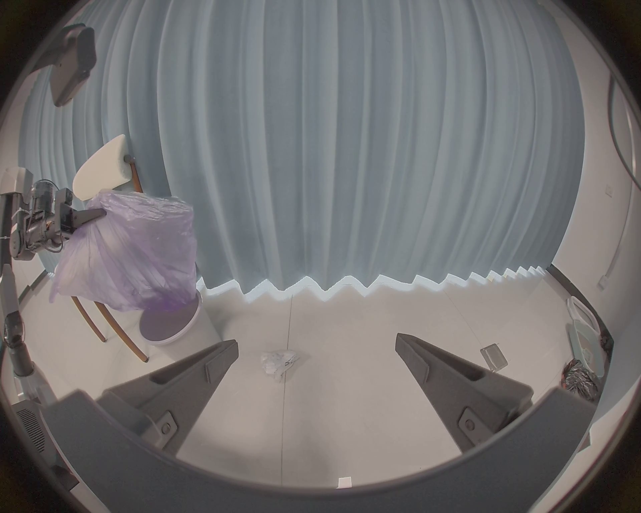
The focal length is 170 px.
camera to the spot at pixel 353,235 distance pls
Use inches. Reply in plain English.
The depth of the spot at pixel 353,235 is 26.6 in.
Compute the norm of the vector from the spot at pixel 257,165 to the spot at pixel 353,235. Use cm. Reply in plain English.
Measured in 3D, the distance from the spot at pixel 257,165 to the spot at pixel 353,235 is 43.2 cm.
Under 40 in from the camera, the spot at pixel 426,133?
yes
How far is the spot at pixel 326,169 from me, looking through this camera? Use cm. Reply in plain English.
The depth of the spot at pixel 326,169 is 50.6 cm.
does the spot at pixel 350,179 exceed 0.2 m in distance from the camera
yes
